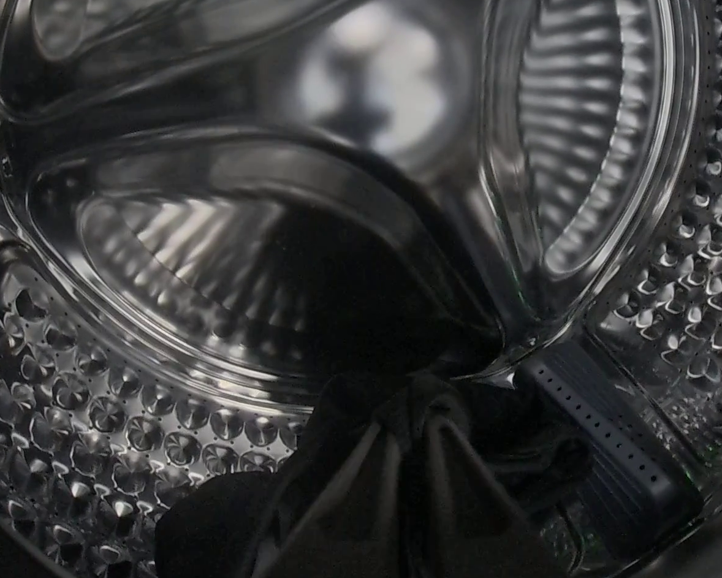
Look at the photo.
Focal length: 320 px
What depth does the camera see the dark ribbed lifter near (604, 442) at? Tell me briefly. Around 15.1 centimeters.
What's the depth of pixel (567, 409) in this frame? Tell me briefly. I'd estimate 17.8 centimeters.
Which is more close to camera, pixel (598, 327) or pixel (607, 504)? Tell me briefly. Pixel (607, 504) is nearer the lens.
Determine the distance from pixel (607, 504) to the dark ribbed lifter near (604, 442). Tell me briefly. Best guess: 3.8 centimeters.
